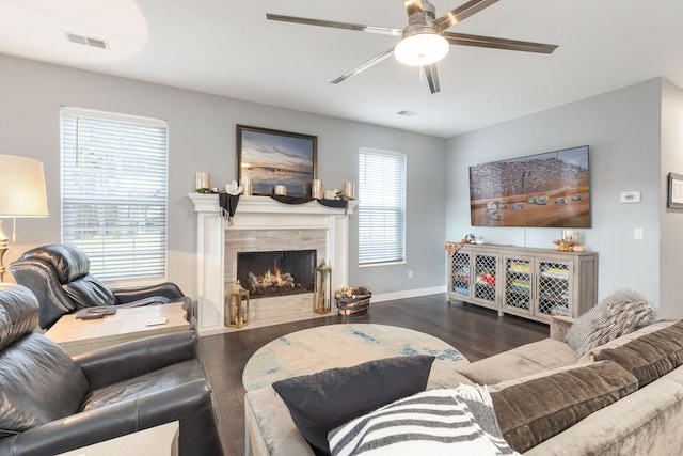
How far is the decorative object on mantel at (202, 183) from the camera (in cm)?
364.5
